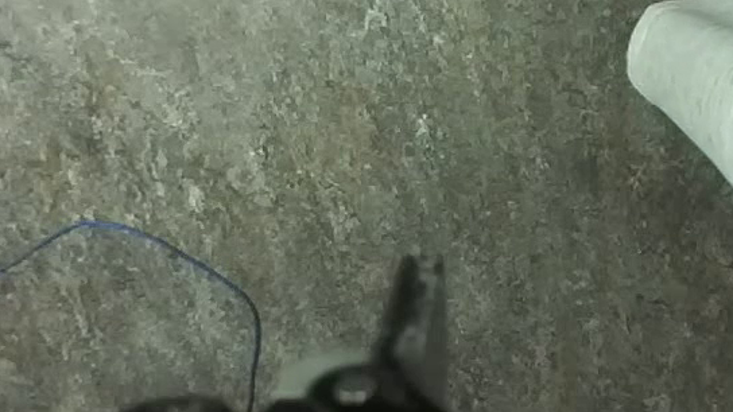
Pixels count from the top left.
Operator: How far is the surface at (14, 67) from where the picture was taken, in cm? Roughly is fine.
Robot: Close to 164 cm.
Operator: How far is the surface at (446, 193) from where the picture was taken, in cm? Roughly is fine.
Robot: Close to 160 cm.
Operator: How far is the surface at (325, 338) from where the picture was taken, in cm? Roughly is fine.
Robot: Close to 174 cm.
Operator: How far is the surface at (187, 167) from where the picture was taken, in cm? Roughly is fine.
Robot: Close to 165 cm.
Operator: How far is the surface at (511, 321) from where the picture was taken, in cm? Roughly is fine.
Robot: Close to 167 cm.
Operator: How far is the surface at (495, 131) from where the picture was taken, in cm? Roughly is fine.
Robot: Close to 154 cm.
